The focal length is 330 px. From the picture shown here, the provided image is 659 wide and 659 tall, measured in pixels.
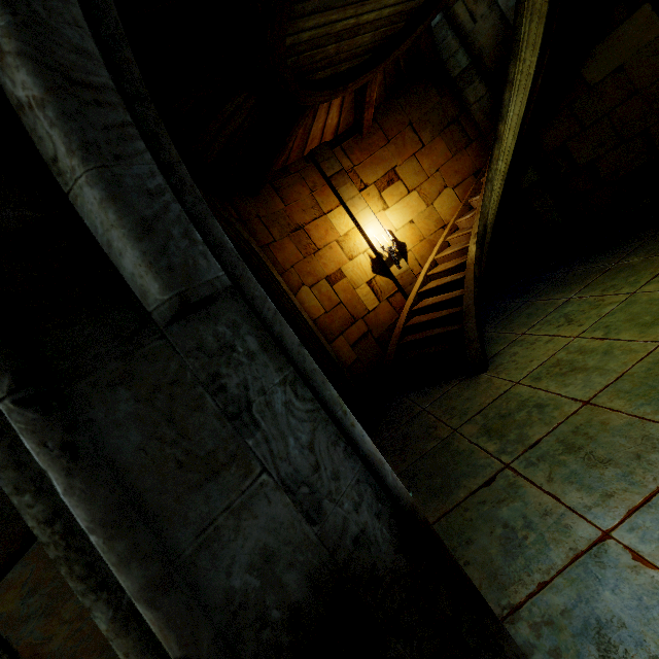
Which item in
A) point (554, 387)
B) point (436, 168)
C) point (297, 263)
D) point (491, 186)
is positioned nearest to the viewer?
point (554, 387)

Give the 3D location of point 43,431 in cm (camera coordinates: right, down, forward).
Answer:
(-47, 17, 54)

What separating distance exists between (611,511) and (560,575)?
0.63 metres

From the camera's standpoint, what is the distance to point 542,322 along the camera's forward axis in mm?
5809

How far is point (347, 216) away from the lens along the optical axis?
27.1 feet

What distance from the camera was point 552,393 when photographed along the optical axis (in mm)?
4043

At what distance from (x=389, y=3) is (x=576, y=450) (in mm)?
6125

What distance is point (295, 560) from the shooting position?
2.45ft

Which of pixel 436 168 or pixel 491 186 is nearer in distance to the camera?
pixel 491 186

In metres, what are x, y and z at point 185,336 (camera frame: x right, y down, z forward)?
(-0.34, 0.02, 0.78)

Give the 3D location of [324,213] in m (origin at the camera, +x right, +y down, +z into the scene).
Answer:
(-0.11, -2.84, 8.09)

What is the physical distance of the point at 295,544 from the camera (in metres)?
0.76

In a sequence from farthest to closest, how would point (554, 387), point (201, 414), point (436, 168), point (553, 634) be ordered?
1. point (436, 168)
2. point (554, 387)
3. point (553, 634)
4. point (201, 414)

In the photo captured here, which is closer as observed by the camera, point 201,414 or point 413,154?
point 201,414

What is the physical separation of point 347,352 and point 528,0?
6.22 meters

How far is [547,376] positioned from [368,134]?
7005 mm

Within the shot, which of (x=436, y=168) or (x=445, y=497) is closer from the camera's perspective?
(x=445, y=497)

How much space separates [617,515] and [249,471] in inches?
121

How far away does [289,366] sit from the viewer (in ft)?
3.05

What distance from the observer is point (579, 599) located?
216cm

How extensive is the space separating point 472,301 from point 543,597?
4.47 m

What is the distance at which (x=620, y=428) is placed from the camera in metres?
3.06

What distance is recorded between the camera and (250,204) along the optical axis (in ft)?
23.5
